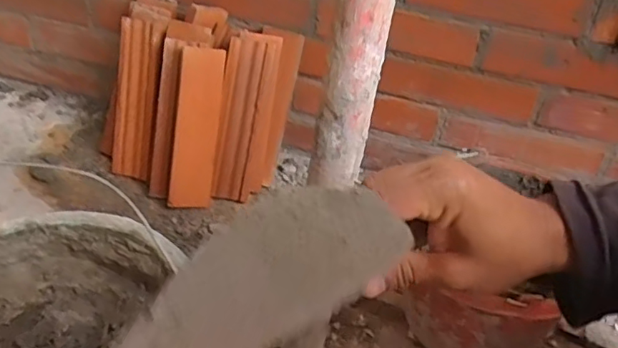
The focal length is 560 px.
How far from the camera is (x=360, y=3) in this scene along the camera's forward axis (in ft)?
1.226

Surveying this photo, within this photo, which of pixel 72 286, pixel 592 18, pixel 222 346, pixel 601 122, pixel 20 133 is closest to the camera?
pixel 222 346

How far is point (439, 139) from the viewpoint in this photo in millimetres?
856

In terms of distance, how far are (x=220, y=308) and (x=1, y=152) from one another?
2.581 feet

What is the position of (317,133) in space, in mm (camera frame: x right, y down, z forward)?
(7, -32, 442)

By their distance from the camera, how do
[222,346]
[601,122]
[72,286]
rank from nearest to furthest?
1. [222,346]
2. [72,286]
3. [601,122]

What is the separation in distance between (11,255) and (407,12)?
0.558 meters

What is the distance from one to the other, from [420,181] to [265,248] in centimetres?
10.4

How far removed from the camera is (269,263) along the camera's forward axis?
0.816 ft

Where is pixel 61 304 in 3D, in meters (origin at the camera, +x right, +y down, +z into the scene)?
(-0.219, 0.115, 0.492)

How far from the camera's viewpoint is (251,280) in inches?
9.43

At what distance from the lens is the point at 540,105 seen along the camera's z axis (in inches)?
30.36

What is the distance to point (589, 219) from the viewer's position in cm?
32.1

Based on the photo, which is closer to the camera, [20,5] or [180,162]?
[180,162]

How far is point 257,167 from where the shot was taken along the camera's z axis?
0.832 meters

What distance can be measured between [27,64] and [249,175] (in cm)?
52.0

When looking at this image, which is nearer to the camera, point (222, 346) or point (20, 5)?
point (222, 346)

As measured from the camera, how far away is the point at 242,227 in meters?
0.268

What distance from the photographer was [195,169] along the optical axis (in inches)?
31.29

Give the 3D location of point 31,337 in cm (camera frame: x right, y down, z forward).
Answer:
(-23.6, 13.9, 47.5)

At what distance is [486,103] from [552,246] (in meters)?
0.510

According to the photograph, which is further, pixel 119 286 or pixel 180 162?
pixel 180 162

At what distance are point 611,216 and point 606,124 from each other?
50.7 centimetres
